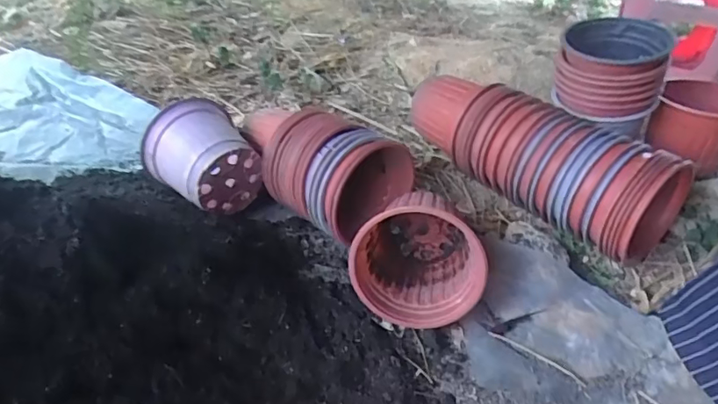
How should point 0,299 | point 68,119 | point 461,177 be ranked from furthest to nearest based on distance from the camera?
point 68,119, point 461,177, point 0,299

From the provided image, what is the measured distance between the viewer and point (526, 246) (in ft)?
2.69

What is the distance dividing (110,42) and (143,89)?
40.8 centimetres

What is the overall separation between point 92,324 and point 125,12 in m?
1.63

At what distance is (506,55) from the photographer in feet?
4.70

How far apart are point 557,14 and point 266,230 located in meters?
1.44

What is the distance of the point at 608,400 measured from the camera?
2.192ft

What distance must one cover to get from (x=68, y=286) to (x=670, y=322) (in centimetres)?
57.0

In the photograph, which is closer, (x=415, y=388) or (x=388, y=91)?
(x=415, y=388)

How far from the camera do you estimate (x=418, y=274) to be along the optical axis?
2.754 feet

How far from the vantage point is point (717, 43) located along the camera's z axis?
1.23 meters

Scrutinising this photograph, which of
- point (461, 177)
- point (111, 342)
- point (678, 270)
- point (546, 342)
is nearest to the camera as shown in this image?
point (111, 342)

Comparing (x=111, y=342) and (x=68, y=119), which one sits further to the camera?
(x=68, y=119)

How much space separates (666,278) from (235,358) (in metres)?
0.65

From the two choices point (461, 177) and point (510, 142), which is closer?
point (510, 142)

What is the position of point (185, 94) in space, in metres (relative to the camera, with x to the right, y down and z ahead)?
(-0.431, -0.267, 1.322)

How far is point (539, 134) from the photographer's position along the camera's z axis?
85.0 cm

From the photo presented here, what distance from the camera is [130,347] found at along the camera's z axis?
0.54 m

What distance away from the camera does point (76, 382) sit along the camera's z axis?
48.6cm

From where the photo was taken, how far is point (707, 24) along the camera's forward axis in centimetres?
135.2

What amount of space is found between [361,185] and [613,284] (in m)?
0.42

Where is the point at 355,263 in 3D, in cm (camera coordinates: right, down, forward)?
(-0.4, 8.3, 72.0)

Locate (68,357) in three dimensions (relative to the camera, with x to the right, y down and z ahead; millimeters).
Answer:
(-270, 144, 494)
